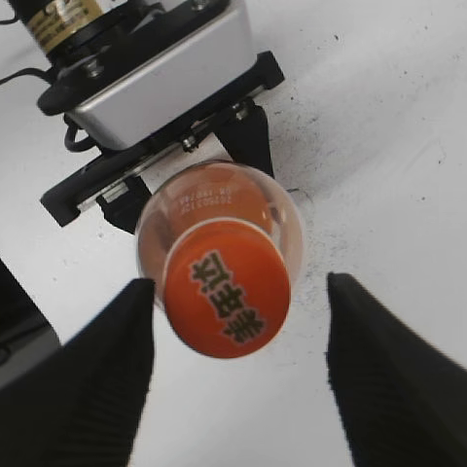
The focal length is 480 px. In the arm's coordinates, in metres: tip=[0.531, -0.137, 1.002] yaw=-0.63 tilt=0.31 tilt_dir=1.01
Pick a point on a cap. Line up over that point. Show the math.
Cap: pixel (226, 295)
Going straight down, the gripper lands at: (242, 315)
Offset right in the picture ~ -0.003 m
Offset up in the picture ~ 0.010 m
Picture right, in the arm's axes = (cos(yaw), sin(yaw)) = (cos(-0.63), sin(-0.63)) = (0.808, -0.589)
Picture up, in the arm's axes = (-sin(yaw), cos(yaw)) = (0.589, 0.808)
Move = offset right * picture right + offset up * picture up = -0.003 * (0.808, -0.589) + 0.010 * (0.589, 0.808) = (0.003, 0.010) m
Target = tip + move = (0.531, -0.137) + (0.003, 0.010) = (0.534, -0.127) m
Length of the move = sqrt(0.003**2 + 0.010**2) = 0.010 m
Already lined up (within 0.02 m)? 0.010 < 0.02, so yes
